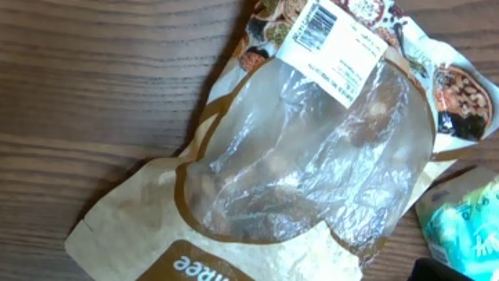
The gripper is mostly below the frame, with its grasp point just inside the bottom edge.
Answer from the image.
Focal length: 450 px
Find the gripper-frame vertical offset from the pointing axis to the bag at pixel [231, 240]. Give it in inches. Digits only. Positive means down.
3.1

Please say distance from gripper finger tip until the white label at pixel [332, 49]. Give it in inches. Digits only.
6.1

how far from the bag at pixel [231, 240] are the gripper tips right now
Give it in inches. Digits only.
5.1

